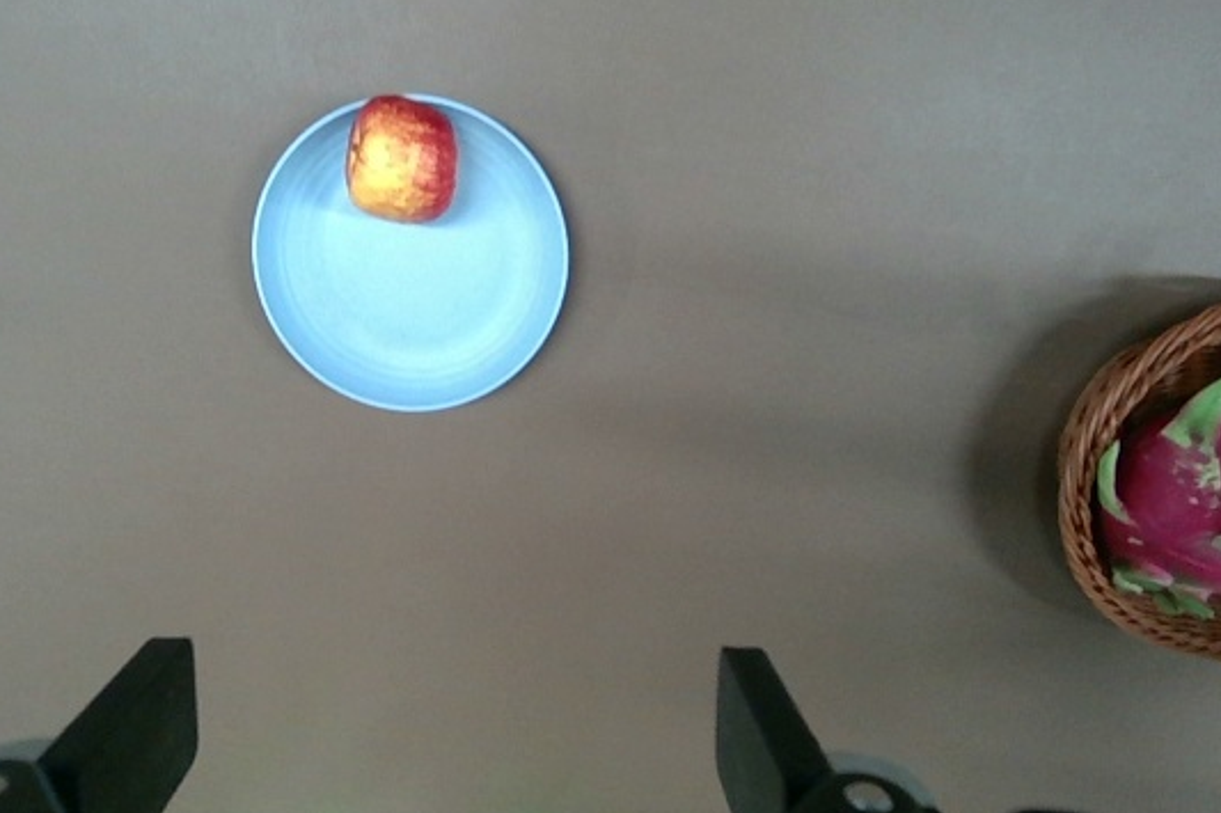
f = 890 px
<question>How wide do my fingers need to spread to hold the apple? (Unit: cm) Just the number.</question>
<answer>6.4</answer>
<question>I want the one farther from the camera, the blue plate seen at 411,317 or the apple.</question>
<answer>blue plate</answer>
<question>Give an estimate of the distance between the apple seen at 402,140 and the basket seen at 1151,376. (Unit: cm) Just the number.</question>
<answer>47.1</answer>
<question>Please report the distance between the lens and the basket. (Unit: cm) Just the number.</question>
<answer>53.4</answer>
